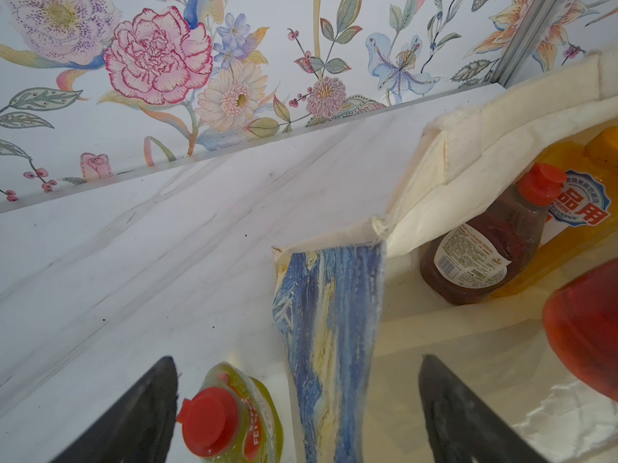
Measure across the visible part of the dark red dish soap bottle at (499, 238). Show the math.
True span ≈ 17.3 cm
Edge pixels: (433, 289), (560, 193)
Span in the image = √((560 - 433)² + (289 - 193)²) = 159 px
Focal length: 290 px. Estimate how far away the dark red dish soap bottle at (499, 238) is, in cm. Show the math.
Depth = focal length × true span / span in the image = 290 × 17.3 / 159 = 31.6 cm
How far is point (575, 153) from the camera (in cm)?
26.1
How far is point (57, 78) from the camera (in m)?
0.39
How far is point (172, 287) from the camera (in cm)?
39.2
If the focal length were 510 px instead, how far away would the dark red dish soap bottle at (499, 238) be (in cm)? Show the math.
Depth = focal length × true span / span in the image = 510 × 17.3 / 159 = 55.5 cm
